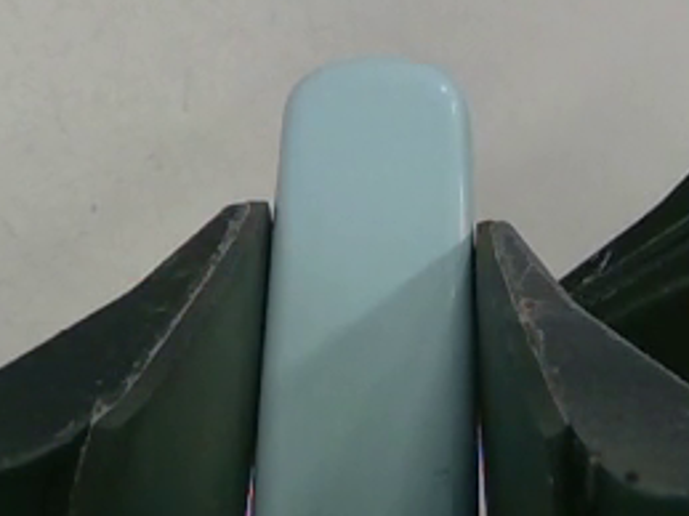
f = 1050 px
Estimate the distance from the camera to the spot at pixel (126,198).
(a) 0.306 m
(b) 0.461 m
(c) 0.693 m
b
What's the length of the vector from the spot at pixel (118,110) to the spot at pixel (621,86)?
(a) 0.302 m
(b) 0.071 m
(c) 0.146 m
(d) 0.624 m
a
Q: distance between the spot at pixel (126,198) and the spot at pixel (139,49)?
(a) 0.082 m
(b) 0.137 m
(c) 0.228 m
(d) 0.382 m
a
Along the viewing direction, how far away is the spot at pixel (371,442)?
(a) 0.065 m
(b) 0.132 m
b
Camera distance of the spot at pixel (570,240)?
(a) 0.543 m
(b) 0.369 m
a
Tell me the distance between the camera and the spot at pixel (504,110).
(a) 0.850 m
(b) 0.379 m
(c) 1.273 m
(d) 0.567 m
d
what is distance of the spot at pixel (621,86) to the camera
(a) 1.208 m
(b) 1.697 m
(c) 0.612 m
(d) 0.860 m
c
